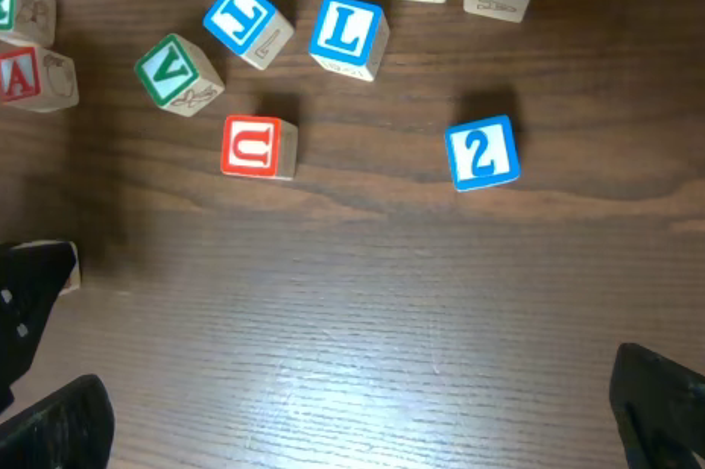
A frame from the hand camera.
Is the fingertip distance to the block at (31, 78) shorter than 50 cm? Answer yes or no. yes
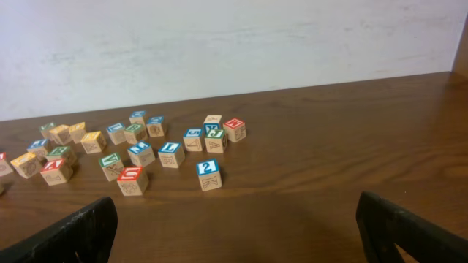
Is the fingertip distance to the blue block shorter than 60 cm? Answer yes or no. yes
